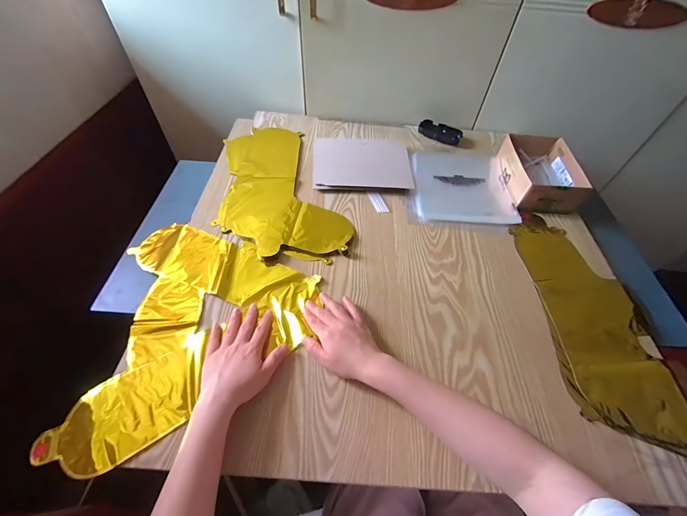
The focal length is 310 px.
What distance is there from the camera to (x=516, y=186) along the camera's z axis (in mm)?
669

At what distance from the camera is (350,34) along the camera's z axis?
709 millimetres

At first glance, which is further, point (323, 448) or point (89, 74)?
point (89, 74)

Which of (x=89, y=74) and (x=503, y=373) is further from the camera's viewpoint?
(x=89, y=74)

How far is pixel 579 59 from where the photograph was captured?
2.626ft

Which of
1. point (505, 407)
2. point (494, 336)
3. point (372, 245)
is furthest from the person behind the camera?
point (372, 245)

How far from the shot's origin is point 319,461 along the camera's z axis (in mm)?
377

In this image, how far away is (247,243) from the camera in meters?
0.580

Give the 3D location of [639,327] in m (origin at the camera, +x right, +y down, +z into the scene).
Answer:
(0.505, 0.118, 0.527)

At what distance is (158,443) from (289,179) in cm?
51.5

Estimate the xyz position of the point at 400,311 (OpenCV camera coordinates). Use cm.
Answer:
(9.5, 8.8, 51.1)

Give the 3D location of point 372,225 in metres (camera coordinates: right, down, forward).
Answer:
(0.059, -0.066, 0.626)

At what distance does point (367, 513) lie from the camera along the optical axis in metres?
0.435

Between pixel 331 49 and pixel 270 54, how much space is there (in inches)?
8.00

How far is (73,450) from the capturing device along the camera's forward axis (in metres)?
0.385

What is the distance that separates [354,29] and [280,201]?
43.4cm

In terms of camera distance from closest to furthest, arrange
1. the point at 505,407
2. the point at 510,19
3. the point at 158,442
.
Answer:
the point at 158,442, the point at 505,407, the point at 510,19

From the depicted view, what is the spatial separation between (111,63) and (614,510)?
1415 mm

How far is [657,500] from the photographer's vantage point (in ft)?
1.226

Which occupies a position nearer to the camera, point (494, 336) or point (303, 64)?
point (494, 336)

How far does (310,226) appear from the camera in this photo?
606 mm

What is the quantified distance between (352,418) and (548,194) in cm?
58.5

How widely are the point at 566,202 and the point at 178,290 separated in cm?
77.2
